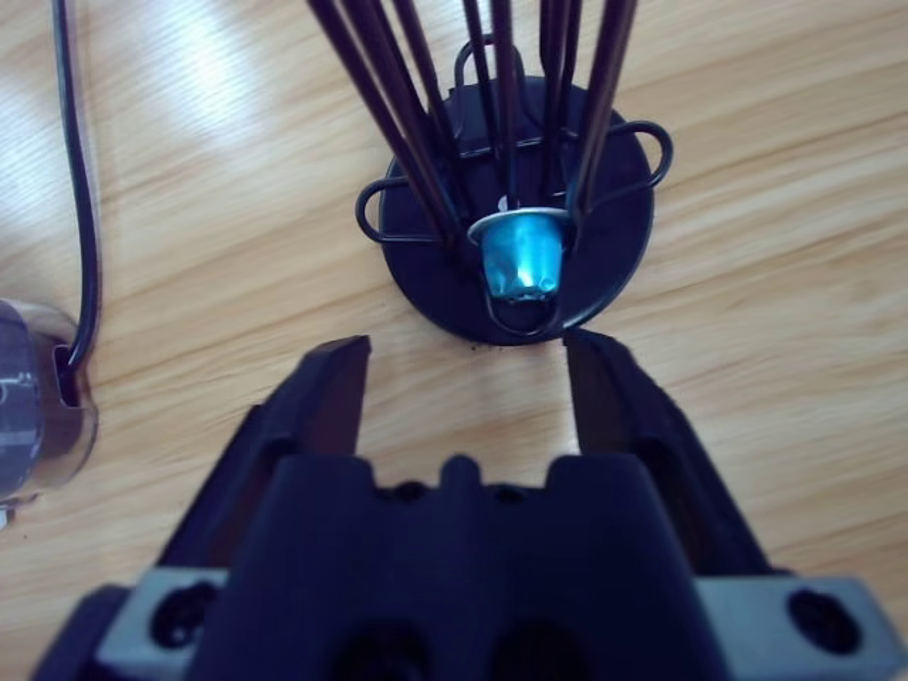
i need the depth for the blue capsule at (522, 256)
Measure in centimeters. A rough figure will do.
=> 14 centimeters.
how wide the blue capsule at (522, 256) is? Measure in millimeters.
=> 28 millimeters.
